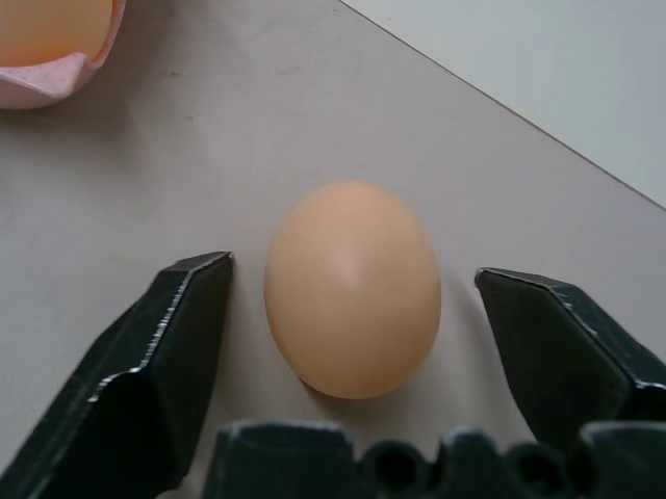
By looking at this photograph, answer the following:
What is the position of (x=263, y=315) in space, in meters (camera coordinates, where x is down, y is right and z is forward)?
(0.017, -0.016, 0.102)

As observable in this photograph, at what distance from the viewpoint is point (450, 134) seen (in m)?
0.149

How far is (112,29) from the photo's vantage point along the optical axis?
0.323ft

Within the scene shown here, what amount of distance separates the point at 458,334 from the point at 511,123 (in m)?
0.098

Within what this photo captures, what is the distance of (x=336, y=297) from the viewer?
78 mm

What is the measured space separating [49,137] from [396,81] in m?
0.115

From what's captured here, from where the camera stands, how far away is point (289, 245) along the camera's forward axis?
3.47 inches

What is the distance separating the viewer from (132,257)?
0.330 feet

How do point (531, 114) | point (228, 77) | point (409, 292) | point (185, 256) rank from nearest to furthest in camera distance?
point (409, 292)
point (185, 256)
point (228, 77)
point (531, 114)

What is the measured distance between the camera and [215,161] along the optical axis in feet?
0.385

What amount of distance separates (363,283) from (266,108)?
3.04 inches

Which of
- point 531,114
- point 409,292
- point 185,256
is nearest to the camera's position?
point 409,292

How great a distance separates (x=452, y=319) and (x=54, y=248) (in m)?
0.101

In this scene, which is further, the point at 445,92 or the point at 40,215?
the point at 445,92

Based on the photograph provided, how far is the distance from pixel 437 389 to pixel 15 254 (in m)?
0.105

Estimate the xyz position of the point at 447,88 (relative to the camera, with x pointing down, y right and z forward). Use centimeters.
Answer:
(-6.3, 4.7, 16.0)

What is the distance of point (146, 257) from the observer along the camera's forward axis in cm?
10.1

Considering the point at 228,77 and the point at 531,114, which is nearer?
the point at 228,77

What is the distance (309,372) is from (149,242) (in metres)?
0.053

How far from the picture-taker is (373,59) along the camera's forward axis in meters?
0.155

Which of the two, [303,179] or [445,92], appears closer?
[303,179]

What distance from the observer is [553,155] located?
0.525ft

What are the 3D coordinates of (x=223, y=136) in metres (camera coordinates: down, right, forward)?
(-0.033, -0.031, 0.121)
